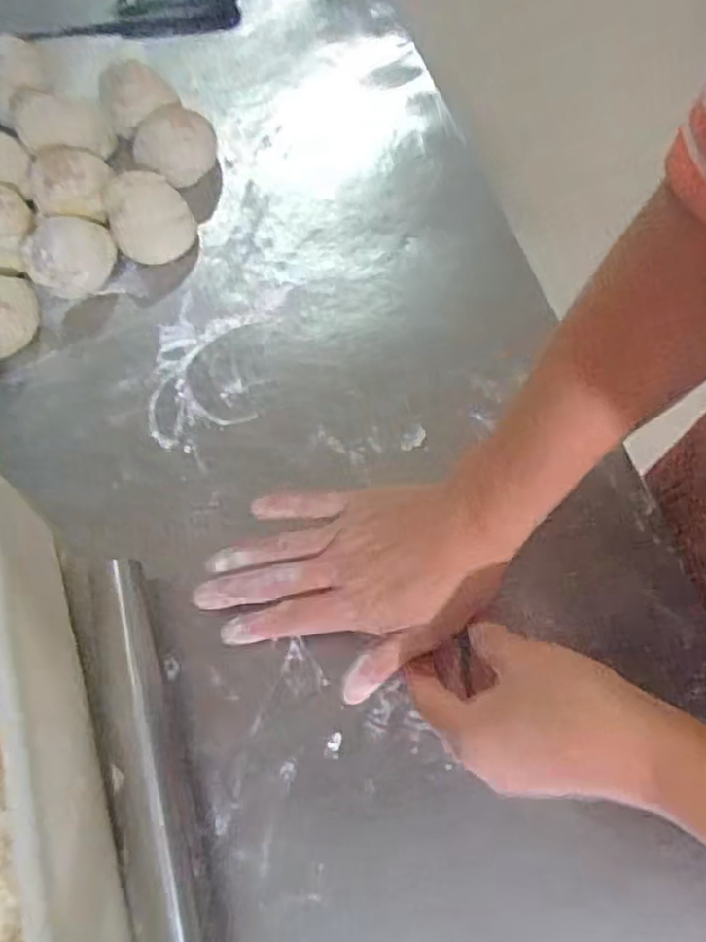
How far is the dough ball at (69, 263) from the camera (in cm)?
51.7
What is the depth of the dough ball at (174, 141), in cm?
55.7
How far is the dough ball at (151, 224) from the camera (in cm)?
52.8
